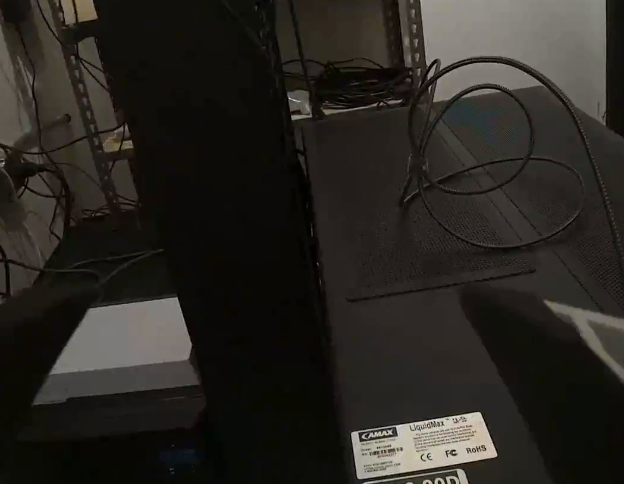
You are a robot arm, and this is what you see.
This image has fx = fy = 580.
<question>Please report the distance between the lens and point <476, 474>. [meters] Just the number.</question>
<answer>0.289</answer>
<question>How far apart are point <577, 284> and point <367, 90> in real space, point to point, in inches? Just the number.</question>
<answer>51.0</answer>
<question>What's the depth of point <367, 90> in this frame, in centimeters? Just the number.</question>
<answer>161.4</answer>
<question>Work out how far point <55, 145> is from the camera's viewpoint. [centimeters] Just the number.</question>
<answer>178.6</answer>
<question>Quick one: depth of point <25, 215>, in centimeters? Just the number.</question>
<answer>150.5</answer>
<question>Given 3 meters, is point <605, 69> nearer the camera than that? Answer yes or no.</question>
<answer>yes</answer>
